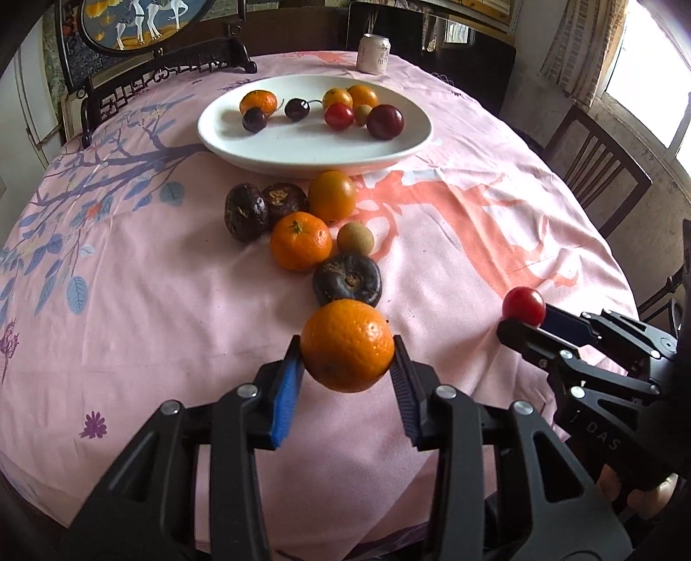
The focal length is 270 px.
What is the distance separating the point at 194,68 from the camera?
1.230ft

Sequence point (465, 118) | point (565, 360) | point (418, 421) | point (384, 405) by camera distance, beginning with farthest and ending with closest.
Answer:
1. point (465, 118)
2. point (384, 405)
3. point (565, 360)
4. point (418, 421)

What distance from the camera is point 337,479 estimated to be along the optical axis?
10.3 centimetres

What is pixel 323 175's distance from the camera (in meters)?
0.18

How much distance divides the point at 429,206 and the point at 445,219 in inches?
0.73

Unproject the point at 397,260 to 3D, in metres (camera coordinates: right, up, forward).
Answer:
(0.036, 0.010, 0.184)

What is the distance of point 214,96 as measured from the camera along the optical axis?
315mm

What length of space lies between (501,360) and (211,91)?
53.2 cm

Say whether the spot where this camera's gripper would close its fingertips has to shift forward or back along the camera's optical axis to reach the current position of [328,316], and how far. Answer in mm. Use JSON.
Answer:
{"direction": "back", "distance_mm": 27}

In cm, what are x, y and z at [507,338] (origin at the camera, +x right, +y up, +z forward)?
(9.6, -3.9, 13.3)

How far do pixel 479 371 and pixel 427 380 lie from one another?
79 mm

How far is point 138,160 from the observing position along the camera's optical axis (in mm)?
228

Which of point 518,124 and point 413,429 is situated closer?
point 413,429

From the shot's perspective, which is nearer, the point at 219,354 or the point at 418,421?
the point at 418,421

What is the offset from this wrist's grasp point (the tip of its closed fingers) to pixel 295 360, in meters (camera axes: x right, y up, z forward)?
(-0.019, 0.001, -0.033)

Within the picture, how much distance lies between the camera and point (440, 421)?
66mm

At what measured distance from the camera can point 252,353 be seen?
13.8 centimetres

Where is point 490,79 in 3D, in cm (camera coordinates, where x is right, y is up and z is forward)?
(89.3, 120.1, 111.8)

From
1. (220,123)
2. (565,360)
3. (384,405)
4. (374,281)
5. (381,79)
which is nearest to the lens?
(565,360)

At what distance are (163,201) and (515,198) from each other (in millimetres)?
355

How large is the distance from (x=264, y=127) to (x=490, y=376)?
300 millimetres

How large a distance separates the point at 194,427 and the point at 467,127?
0.44 meters

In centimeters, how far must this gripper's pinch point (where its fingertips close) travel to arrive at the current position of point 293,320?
3.8

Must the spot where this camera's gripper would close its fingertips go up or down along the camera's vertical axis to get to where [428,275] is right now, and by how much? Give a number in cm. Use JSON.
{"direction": "up", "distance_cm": 3.3}

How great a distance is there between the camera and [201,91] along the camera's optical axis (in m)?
0.34

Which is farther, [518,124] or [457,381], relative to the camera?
[518,124]

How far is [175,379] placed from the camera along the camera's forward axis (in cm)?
12.2
